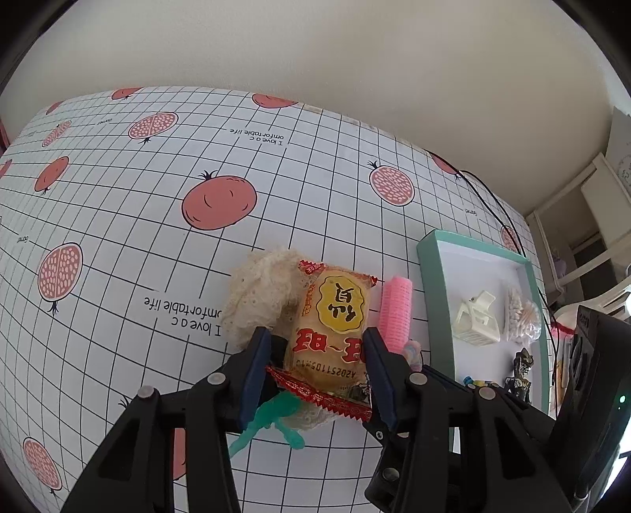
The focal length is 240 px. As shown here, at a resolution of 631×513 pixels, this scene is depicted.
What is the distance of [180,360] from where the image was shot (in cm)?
14.5

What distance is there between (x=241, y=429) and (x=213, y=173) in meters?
0.22

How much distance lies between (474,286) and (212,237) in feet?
0.93

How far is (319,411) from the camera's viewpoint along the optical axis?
12.7 cm

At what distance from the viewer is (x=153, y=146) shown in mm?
208

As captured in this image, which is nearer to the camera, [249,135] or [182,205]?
[182,205]

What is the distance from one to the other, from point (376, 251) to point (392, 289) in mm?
51

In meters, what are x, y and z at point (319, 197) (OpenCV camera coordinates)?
(0.005, -0.073, 0.232)

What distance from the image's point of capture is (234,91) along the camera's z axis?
27.9 cm

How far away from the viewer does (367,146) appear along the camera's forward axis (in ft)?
0.96

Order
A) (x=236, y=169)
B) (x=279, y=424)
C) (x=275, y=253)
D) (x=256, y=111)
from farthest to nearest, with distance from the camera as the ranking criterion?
(x=256, y=111)
(x=236, y=169)
(x=275, y=253)
(x=279, y=424)

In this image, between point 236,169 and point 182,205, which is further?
point 236,169

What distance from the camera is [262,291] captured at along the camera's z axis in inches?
5.35

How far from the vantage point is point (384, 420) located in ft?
0.23

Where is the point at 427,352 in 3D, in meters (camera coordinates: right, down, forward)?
(0.104, 0.074, 0.197)

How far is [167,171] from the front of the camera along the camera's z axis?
0.658 feet

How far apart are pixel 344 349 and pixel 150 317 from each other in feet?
0.47
